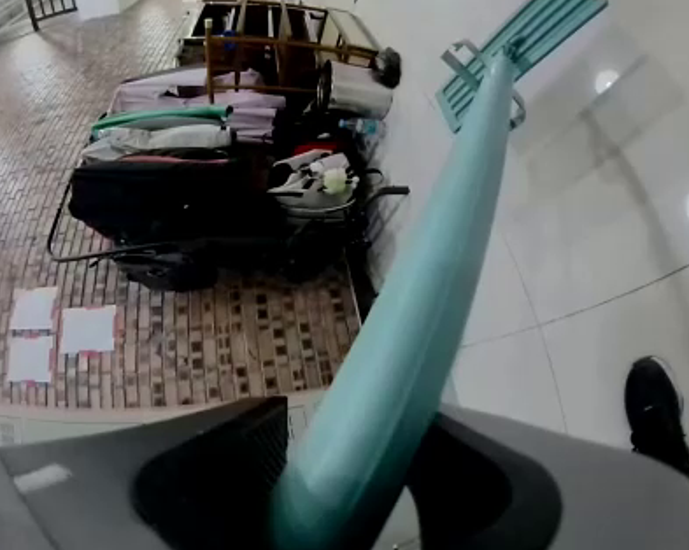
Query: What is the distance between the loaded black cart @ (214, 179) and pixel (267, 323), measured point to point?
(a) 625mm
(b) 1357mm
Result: a
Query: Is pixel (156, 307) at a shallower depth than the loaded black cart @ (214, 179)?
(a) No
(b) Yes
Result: a
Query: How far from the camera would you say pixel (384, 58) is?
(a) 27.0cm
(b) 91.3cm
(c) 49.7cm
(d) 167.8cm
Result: b
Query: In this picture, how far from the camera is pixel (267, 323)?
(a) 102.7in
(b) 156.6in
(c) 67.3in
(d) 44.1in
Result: d
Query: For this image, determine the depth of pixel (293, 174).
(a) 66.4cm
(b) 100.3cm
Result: b
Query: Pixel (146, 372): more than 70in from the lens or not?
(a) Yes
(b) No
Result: b
